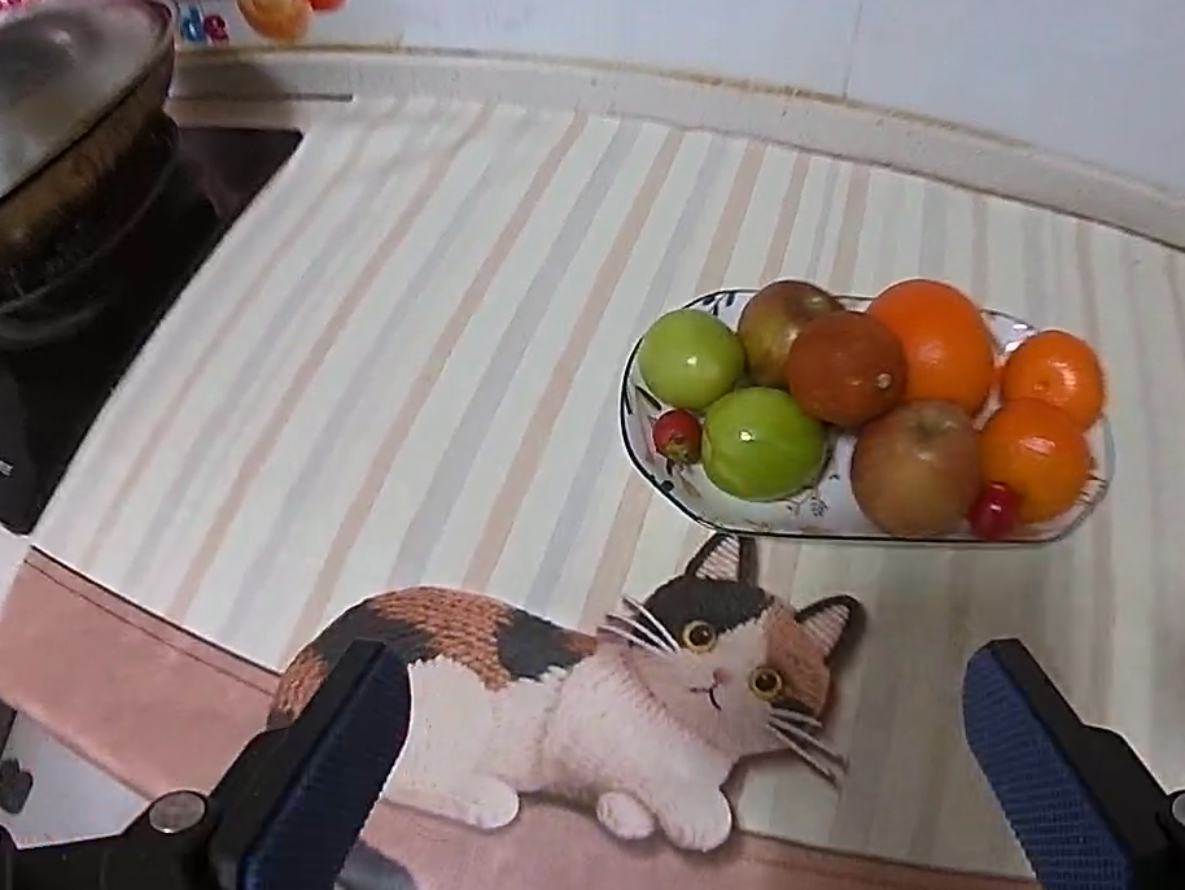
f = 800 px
Which side edge of the image, right or left, would the patterned plate at (831, 515) reach if pushed sideways along the longest route out?
left
Would pulling the small red tomato at (997, 509) to the left bring it closer to the centre of the photo?
yes
If the printed cat were pushed straight toward the small red tomato at (997, 509), which way would it move from the camera's view, right or left?
right
Trimming the picture strip by strip from its top, does the brown fruit at (918, 456) survive longer than the printed cat?
no
If the arm carries something sideways from the brown fruit at (918, 456) to the printed cat, which direction does it move across the picture, left or right?
left
